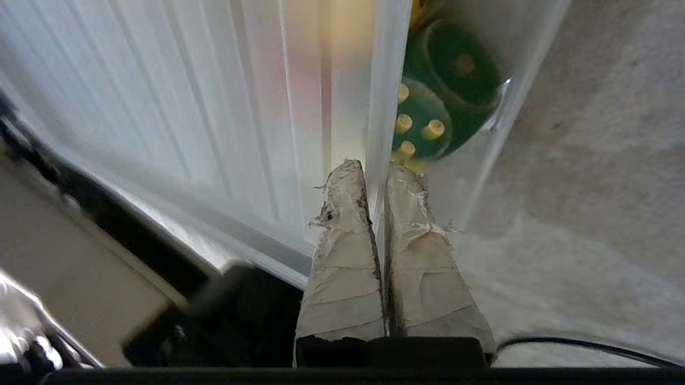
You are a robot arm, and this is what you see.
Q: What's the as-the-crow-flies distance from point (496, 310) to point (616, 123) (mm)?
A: 205 mm.
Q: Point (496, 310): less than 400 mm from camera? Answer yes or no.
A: Yes.
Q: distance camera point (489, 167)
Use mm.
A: 211 mm.
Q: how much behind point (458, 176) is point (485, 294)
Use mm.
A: 70 mm.
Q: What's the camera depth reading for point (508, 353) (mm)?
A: 344 mm.
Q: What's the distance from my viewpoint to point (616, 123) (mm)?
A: 157 mm.
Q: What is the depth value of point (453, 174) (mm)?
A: 231 mm.
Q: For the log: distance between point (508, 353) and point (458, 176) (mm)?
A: 224 mm.
